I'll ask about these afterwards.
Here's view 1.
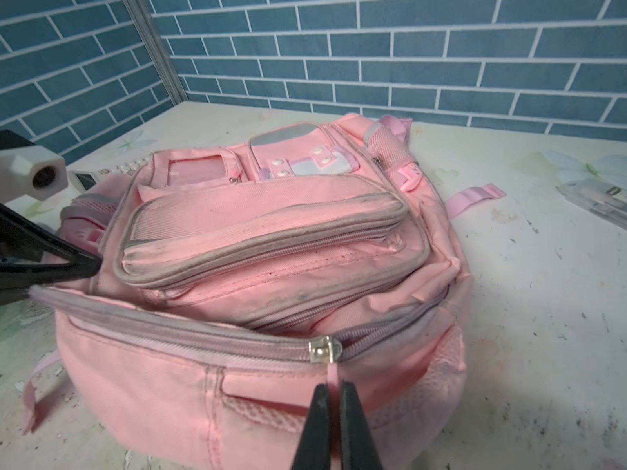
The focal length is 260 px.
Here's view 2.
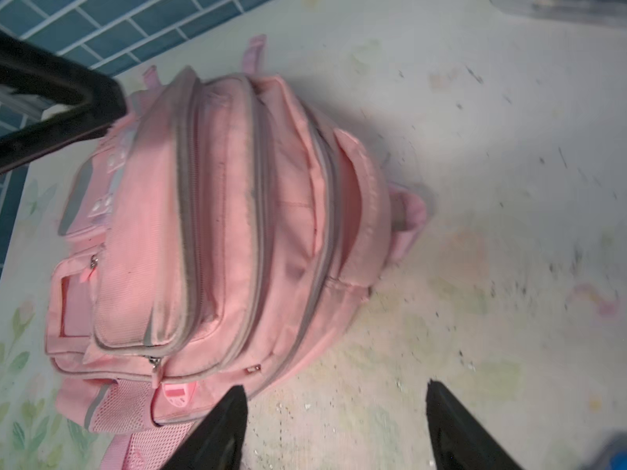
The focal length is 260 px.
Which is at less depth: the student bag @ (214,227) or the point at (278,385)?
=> For the student bag @ (214,227) versus the point at (278,385), closer to the camera is the student bag @ (214,227).
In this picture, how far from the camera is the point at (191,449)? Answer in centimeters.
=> From where the picture was taken, the point at (191,449) is about 6.7 centimetres away.
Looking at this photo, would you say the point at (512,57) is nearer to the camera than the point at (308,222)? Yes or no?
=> no
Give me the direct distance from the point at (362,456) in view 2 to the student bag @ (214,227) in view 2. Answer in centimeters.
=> A straight line from the point at (362,456) in view 2 to the student bag @ (214,227) in view 2 would be 22.2 centimetres long.
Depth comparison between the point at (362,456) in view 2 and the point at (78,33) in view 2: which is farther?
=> Seen from the camera, of the point at (362,456) in view 2 and the point at (78,33) in view 2 the further one is the point at (78,33) in view 2.
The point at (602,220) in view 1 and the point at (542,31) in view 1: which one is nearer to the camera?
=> Between the point at (602,220) in view 1 and the point at (542,31) in view 1, the lens is nearest to the point at (602,220) in view 1.
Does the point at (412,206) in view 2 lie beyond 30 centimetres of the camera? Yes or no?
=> no
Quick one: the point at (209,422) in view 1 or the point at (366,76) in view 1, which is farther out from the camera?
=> Depth comparison of the point at (366,76) in view 1 and the point at (209,422) in view 1: the farther is the point at (366,76) in view 1.
